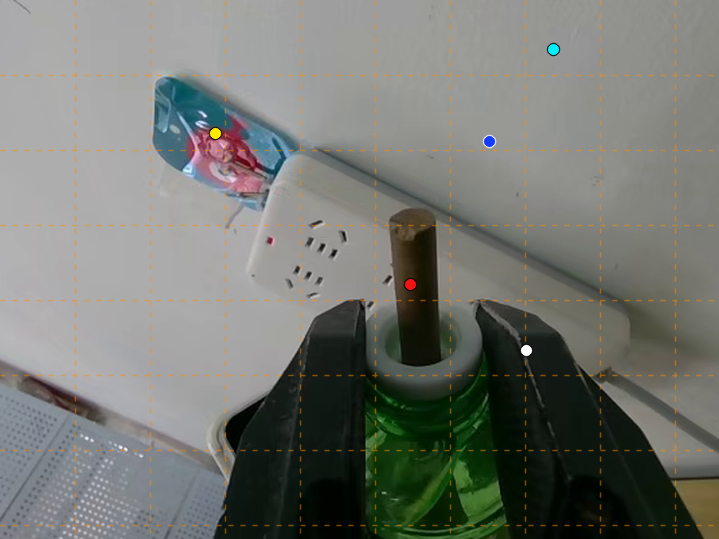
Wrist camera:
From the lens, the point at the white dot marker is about 7.5 cm away.
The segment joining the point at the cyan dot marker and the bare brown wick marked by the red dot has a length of 13.6 cm.
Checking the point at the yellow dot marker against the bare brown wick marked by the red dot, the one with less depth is the bare brown wick marked by the red dot.
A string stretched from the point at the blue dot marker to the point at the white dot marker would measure 15.9 cm.
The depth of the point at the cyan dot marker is 17.5 cm.
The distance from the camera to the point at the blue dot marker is 21.7 cm.
